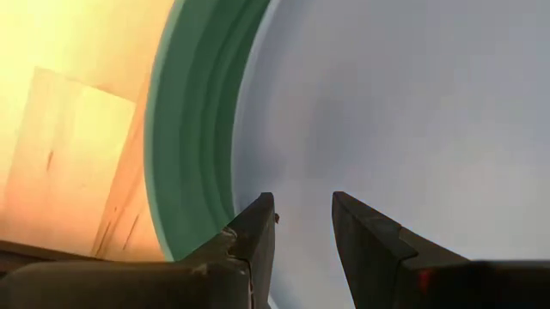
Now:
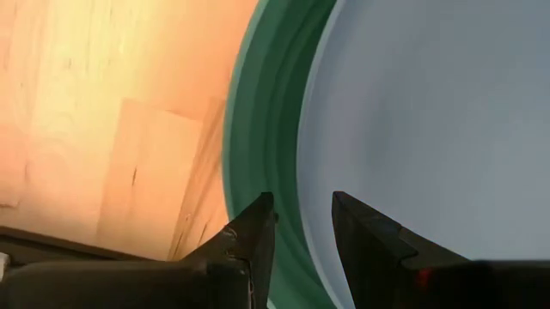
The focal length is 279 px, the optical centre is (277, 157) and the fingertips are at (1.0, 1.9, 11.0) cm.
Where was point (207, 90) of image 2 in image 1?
[142, 65]
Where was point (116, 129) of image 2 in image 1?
[26, 103]
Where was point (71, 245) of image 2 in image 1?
out of view
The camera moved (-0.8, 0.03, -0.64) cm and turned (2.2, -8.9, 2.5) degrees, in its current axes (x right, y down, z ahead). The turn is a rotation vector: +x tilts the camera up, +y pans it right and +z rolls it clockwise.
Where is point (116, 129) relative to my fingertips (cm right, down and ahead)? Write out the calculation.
Same point in image 1: (26, 103)
Lens distortion: small
With the camera's turn undone = (26, 103) rotated by (-2.2, 8.9, -2.5) degrees = (95, 128)
Disparity in x = 95 - 116 = -21 px
Pixels from centre = 95 - 277 = -182 px
Depth = (focal length * move right - pixels from centre * move ahead) / disparity = (279 * (-0.8) - (-182) * (-0.64)) / (-21) = (-223.2 - 116.48) / (-21) = -339.68 / (-21) = 16.2 cm
Right of the camera = (x - centre x) * depth / focal length = (116 - 277) * 16.2 / 279 = -9.3 cm
Down from the camera = (y - centre y) * depth / focal length = (129 - 157) * 16.2 / 279 = -1.6 cm
From the fingertips = (right, down, depth) - fingertips = (-9.3, -1.6, 16.2) - (1.0, 1.9, 11.0) = (-10.3, -3.5, 5.2) cm
Between the fingers? no
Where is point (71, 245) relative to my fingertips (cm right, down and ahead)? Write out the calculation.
Same point in image 1: out of view, so can't triangulate
Depth by eye: about 16.6 cm
Right of the camera: about -12.4 cm
Down from the camera: about 5.3 cm
From the fingertips = (right, down, depth) - fingertips = (-12.4, 5.3, 16.6) - (1.0, 1.9, 11.0) = (-13.4, 3.4, 5.6) cm
Between the fingers? no
